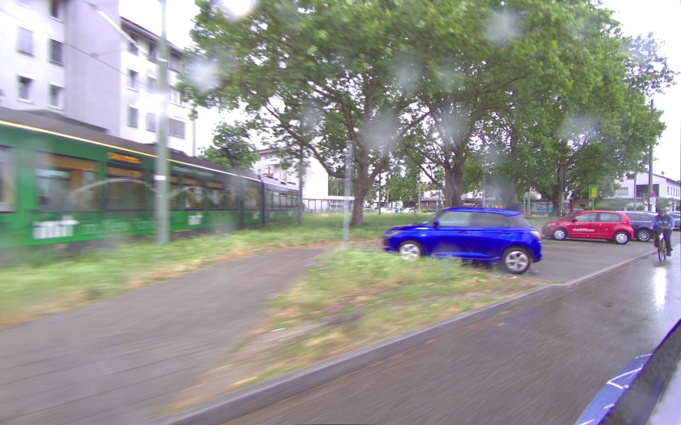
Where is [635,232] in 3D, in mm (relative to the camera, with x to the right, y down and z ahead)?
(13393, 1047, 15739)

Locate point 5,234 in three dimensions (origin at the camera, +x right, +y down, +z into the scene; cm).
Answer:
(-637, 49, 680)

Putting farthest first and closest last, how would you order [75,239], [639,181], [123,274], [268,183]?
[639,181] > [268,183] > [75,239] > [123,274]

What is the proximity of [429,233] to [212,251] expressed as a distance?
5.46m

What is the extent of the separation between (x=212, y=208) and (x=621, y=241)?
722 inches

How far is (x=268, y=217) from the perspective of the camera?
73.4 feet

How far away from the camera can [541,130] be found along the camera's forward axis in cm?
2446

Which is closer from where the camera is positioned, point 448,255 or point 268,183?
point 448,255

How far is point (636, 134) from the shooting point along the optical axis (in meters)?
26.0

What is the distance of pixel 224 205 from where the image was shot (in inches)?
631

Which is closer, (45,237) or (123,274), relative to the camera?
(123,274)

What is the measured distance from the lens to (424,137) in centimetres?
3228

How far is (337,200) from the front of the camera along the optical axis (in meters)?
63.8

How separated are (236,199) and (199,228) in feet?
13.1

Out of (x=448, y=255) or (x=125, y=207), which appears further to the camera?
(x=125, y=207)

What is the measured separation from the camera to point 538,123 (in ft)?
84.4

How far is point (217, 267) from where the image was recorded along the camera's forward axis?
731 centimetres

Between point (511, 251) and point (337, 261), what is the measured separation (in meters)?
4.17

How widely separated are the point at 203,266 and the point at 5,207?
389 centimetres

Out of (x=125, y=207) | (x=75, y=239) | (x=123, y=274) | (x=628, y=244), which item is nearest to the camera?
(x=123, y=274)

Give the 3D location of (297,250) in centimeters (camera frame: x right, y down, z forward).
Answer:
(-114, 118, 1032)

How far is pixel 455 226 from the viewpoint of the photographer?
8592mm

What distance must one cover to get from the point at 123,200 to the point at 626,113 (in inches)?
1350
